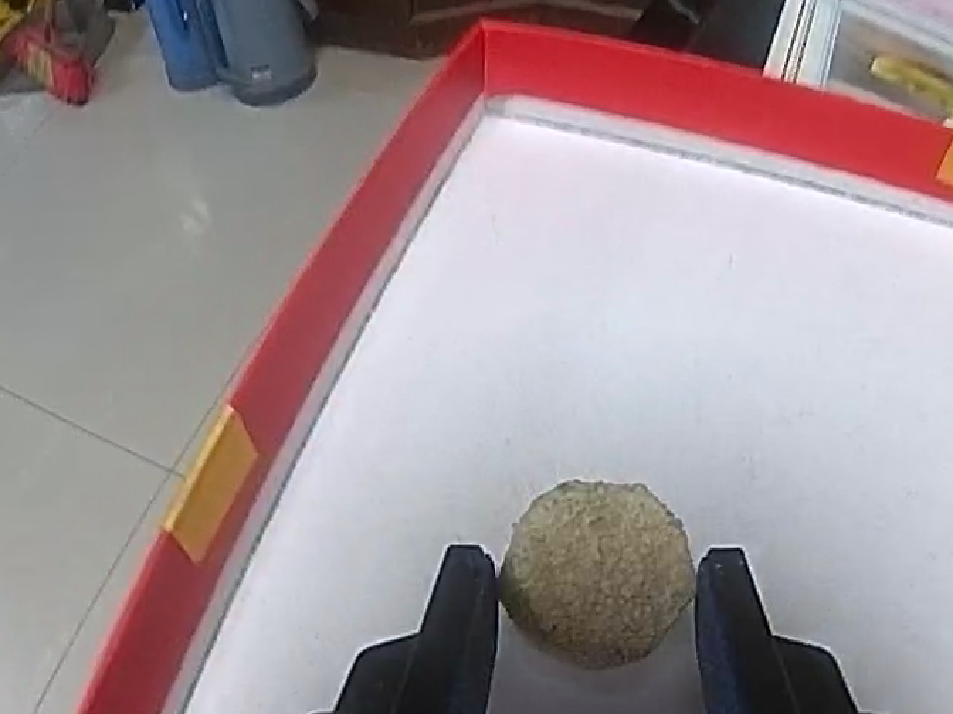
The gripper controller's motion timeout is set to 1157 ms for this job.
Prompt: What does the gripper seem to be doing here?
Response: It seems to be picking up or setting down a rough, round object on a white surface.

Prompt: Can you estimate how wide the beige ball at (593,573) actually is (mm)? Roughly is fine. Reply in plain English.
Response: 27 mm wide.

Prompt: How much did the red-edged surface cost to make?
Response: I can't tell what it cost from a photo.

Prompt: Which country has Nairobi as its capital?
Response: Nairobi is the capital of Kenya.

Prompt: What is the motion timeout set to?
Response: 1157 ms

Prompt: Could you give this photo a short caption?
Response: Robot gripper around a rough, round object

